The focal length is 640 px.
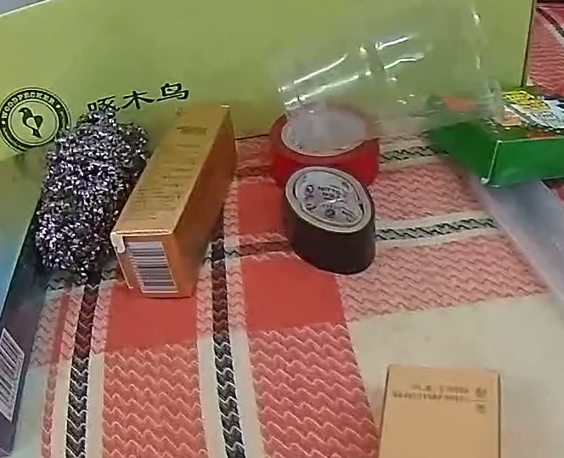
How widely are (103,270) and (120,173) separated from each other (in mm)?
38

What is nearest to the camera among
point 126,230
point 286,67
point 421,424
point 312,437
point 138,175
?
point 421,424

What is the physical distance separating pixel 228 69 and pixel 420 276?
12.3 cm

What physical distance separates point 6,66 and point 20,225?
0.075 meters

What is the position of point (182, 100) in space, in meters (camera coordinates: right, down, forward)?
(-0.046, -0.058, 0.278)

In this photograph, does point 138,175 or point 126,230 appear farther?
point 138,175

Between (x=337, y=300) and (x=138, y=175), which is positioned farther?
(x=138, y=175)

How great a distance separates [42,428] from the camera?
18.7 cm

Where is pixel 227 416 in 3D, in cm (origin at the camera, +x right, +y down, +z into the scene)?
(-1.7, 5.5, 18.2)

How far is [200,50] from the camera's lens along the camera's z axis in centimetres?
26.2

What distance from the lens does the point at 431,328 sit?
19.9cm

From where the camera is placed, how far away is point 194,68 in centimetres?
26.7

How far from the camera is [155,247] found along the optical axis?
20.9 centimetres

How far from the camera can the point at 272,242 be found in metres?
0.239

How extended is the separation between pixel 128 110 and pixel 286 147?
7.8 cm

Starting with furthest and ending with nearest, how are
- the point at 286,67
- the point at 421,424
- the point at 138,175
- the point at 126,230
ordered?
1. the point at 286,67
2. the point at 138,175
3. the point at 126,230
4. the point at 421,424

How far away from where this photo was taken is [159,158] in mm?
239

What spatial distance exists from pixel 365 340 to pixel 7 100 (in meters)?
0.192

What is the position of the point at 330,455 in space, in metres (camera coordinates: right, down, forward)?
(0.012, 0.063, 0.168)

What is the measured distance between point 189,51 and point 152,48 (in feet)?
0.053

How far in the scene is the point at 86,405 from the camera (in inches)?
7.53

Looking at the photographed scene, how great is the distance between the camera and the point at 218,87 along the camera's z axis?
0.276 meters
